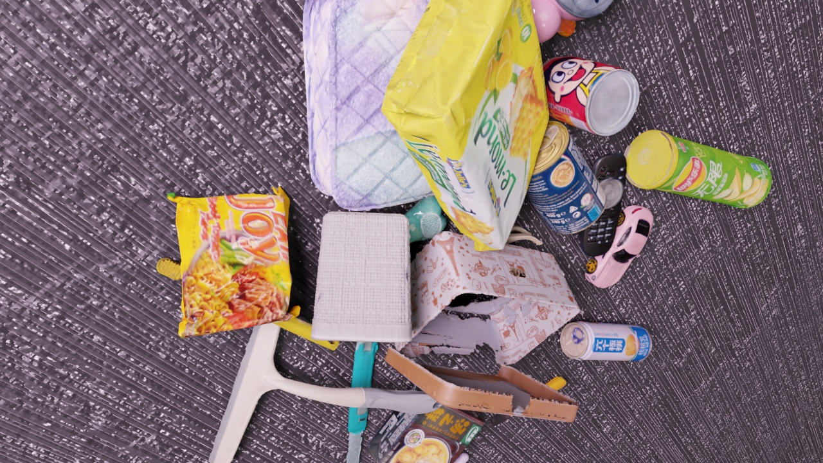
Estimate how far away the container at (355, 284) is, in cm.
55.7
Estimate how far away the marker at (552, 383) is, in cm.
84.6
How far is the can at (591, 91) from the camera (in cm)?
60.6
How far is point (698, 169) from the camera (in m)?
0.723
